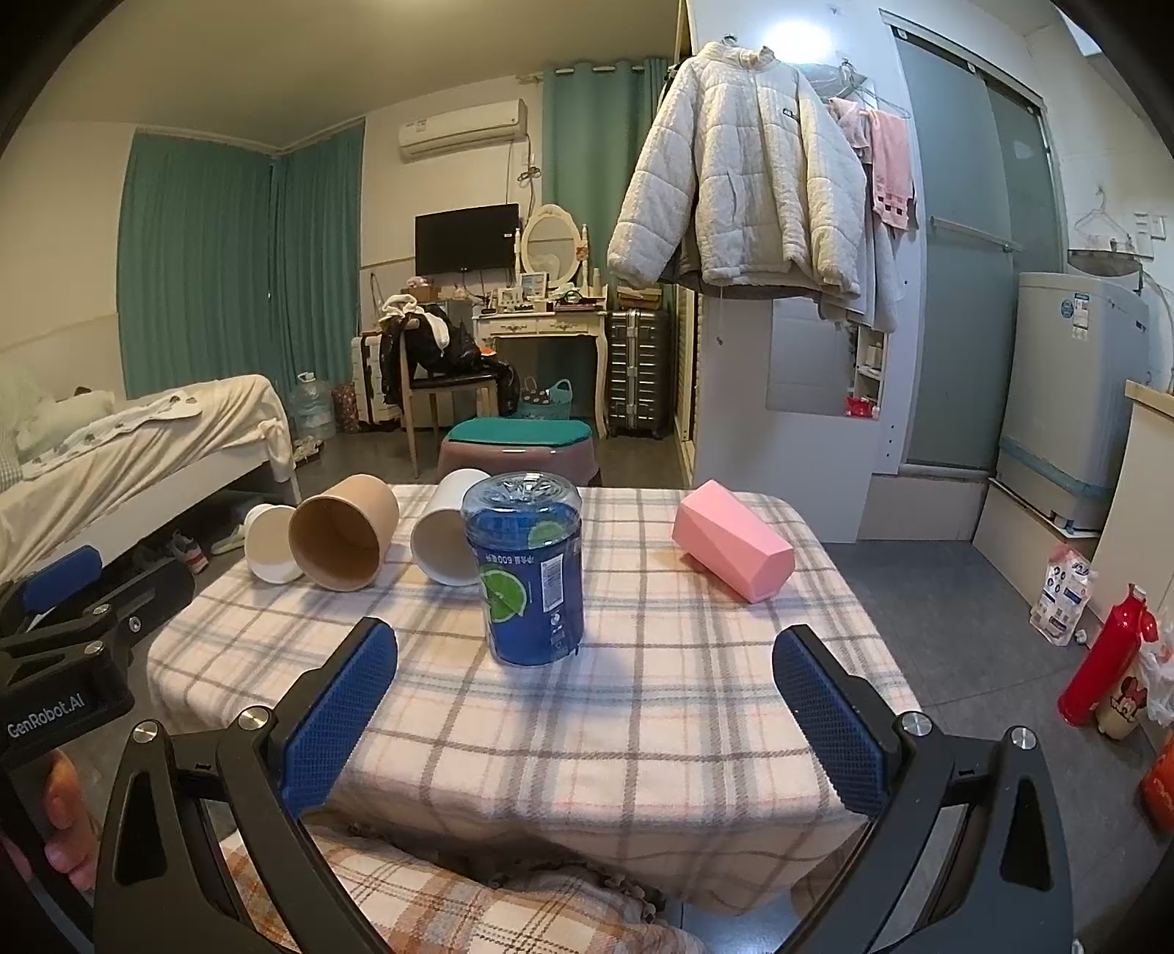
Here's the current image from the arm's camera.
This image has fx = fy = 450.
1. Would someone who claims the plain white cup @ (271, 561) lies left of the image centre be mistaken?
no
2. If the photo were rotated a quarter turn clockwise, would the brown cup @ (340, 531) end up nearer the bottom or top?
top
